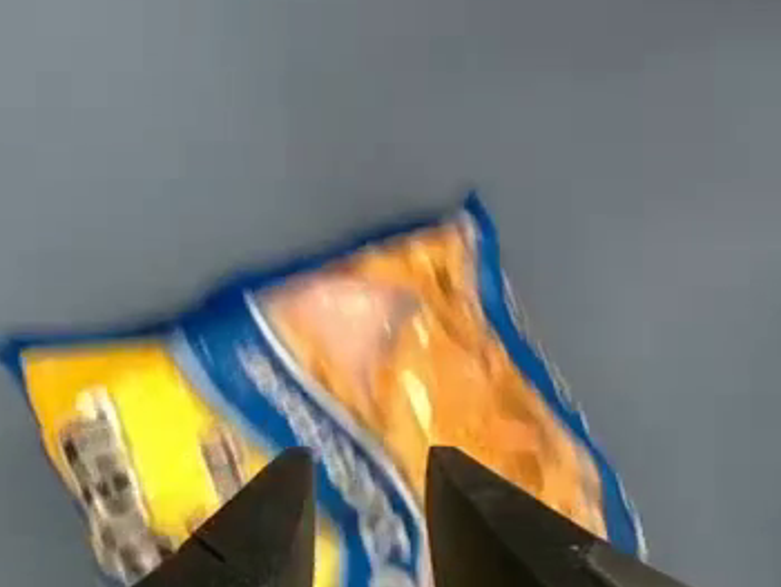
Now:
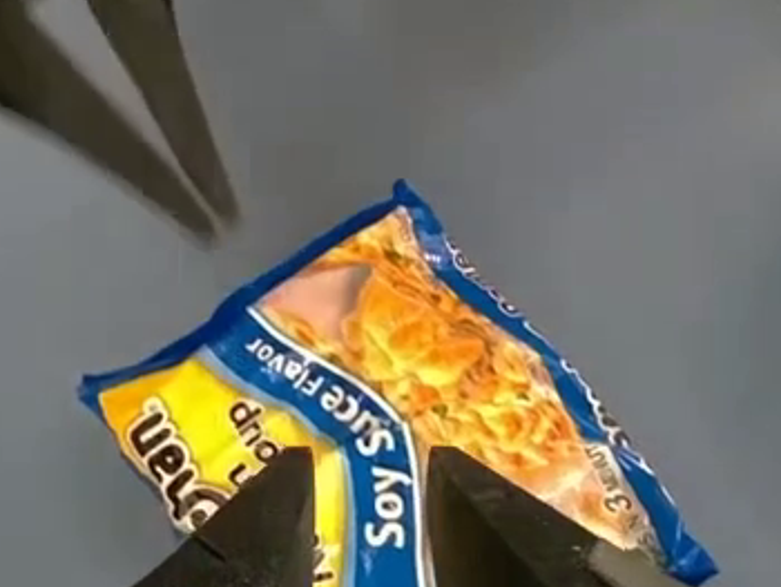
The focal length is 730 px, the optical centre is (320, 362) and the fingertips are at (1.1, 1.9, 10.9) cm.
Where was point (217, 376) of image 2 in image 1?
[191, 382]
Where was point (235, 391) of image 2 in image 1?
[212, 413]
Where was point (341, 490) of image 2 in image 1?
out of view
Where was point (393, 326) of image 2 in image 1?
[435, 389]
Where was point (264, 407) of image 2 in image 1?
[248, 448]
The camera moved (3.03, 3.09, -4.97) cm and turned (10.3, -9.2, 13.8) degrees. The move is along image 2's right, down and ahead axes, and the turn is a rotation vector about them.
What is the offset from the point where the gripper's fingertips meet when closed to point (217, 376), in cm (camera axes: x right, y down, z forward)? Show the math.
Match in image 1: (191, 382)
Lens distortion: small
Without the rotation = (191, 382) rotated by (-10.3, 9.2, -13.8) degrees = (332, 530)
Parallax in y = 530 − 376 = 154 px
Pixels from centre = 530 − 362 = 168 px
Depth = (focal length × move down − pixels from centre × move ahead) ÷ parallax = (730 × 3.09 − 168 × (-4.97)) ÷ 154 = (2255.7 − (-834.96)) ÷ 154 = 3090.66 ÷ 154 = 20.1 cm
Right of the camera = (x − centre x) × depth ÷ focal length = (217 − 320) × 20.1 ÷ 730 = -2.8 cm
Down from the camera = (y − centre y) × depth ÷ focal length = (376 − 362) × 20.1 ÷ 730 = 0.4 cm
Offset = (right, down, depth) − fingertips = (-2.8, 0.4, 20.1) − (1.1, 1.9, 10.9) = (-3.9, -1.5, 9.2) cm
Is that point where the fingertips would close? no
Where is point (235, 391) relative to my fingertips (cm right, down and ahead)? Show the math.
Match in image 1: (212, 413)
Lens distortion: small
Without the rotation = (212, 413) rotated by (-10.3, 9.2, -13.8) degrees = (359, 557)
Parallax in y = 557 − 391 = 166 px
Pixels from centre = 557 − 362 = 195 px
Depth = (focal length × move down − pixels from centre × move ahead) ÷ parallax = (730 × 3.09 − 195 × (-4.97)) ÷ 166 = (2255.7 − (-969.15)) ÷ 166 = 3224.85 ÷ 166 = 19.4 cm
Right of the camera = (x − centre x) × depth ÷ focal length = (235 − 320) × 19.4 ÷ 730 = -2.3 cm
Down from the camera = (y − centre y) × depth ÷ focal length = (391 − 362) × 19.4 ÷ 730 = 0.8 cm
Offset = (right, down, depth) − fingertips = (-2.3, 0.8, 19.4) − (1.1, 1.9, 10.9) = (-3.4, -1.1, 8.5) cm
Is that point where the fingertips would close? no
